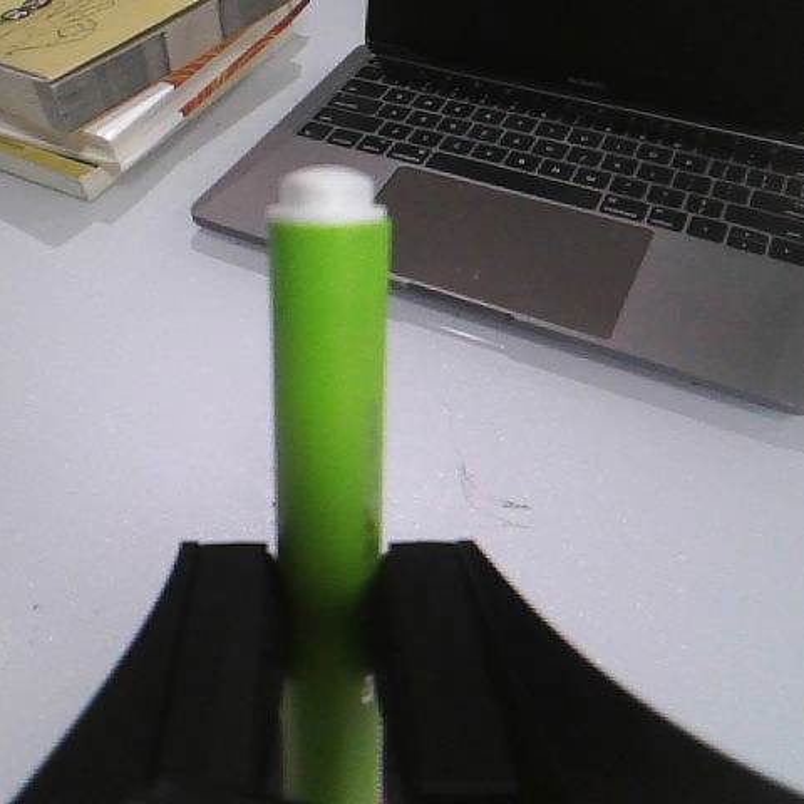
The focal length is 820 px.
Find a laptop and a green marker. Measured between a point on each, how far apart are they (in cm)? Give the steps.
Laptop: pixel (615, 176), depth ≈ 43.8 cm
Green marker: pixel (329, 233), depth ≈ 9.5 cm
Difference across the image ≈ 18.2 cm
Depth difference = 43.8 - 9.5 = 34.3 cm
Total distance = sqrt(difference across the image^2 + depth difference^2) = sqrt(18.2^2 + 34.3^2) = 38.8 cm
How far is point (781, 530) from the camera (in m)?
0.303
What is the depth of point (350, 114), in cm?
48.7
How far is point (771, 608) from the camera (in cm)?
28.2
